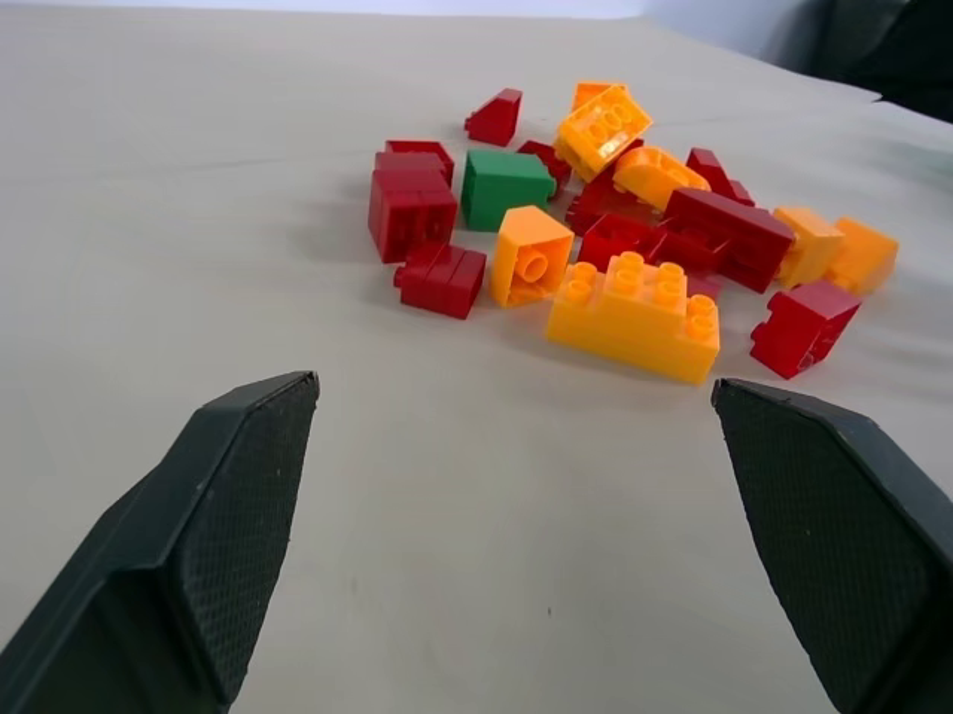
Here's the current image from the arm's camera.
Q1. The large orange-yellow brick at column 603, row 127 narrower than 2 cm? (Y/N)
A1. N

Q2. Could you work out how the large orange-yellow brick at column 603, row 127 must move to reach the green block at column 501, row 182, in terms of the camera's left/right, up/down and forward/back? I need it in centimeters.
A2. Left by 5.5 cm, down by 3.8 cm, back by 2.7 cm

